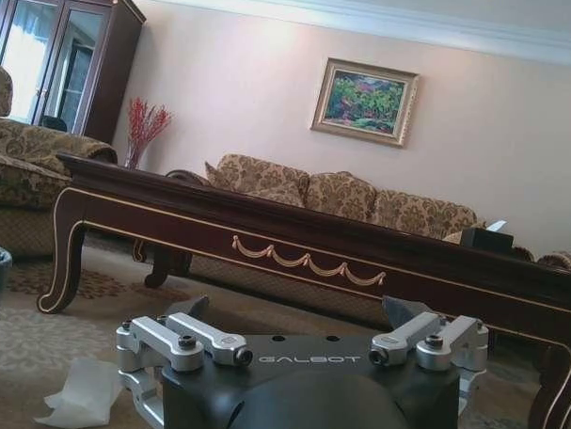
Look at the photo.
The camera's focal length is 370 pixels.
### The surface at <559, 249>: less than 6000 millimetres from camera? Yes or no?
yes

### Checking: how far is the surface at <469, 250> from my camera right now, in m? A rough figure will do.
roughly 0.98 metres

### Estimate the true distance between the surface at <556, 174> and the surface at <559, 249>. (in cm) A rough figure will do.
roughly 60 centimetres

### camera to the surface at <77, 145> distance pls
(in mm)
roughly 1835 millimetres

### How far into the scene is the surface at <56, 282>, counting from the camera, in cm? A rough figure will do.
roughly 114 centimetres

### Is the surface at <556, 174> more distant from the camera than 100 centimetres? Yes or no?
yes

